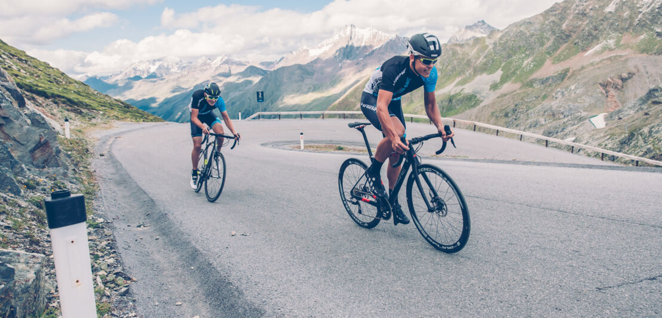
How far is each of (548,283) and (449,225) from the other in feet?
3.46

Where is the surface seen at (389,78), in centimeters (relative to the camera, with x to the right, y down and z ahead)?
(67, -93, 420)

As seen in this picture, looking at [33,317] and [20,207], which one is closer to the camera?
[33,317]

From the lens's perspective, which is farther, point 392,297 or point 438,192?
point 438,192

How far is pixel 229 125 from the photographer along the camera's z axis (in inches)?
297

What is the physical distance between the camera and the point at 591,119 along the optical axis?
2034 cm

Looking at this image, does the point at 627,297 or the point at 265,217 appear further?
the point at 265,217

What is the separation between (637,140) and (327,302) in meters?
45.4

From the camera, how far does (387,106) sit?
13.9ft

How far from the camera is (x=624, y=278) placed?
322cm

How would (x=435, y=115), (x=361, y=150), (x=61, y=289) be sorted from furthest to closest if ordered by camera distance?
(x=361, y=150)
(x=435, y=115)
(x=61, y=289)

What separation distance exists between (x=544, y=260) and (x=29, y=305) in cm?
465

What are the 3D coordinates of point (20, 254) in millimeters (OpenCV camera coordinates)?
(-2704, 834, 3176)

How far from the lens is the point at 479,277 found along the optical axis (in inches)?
136

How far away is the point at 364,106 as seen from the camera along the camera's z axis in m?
5.10

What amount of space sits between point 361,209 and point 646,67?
81.1 meters

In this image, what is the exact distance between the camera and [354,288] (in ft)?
11.3

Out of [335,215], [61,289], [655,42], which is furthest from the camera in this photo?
[655,42]

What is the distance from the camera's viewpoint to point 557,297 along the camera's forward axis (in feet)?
9.96

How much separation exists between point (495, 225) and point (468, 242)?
2.36 ft

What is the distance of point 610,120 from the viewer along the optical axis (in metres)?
46.8

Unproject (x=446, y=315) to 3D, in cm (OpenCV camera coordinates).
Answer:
(92, 125, 292)

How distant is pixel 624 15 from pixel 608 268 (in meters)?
100
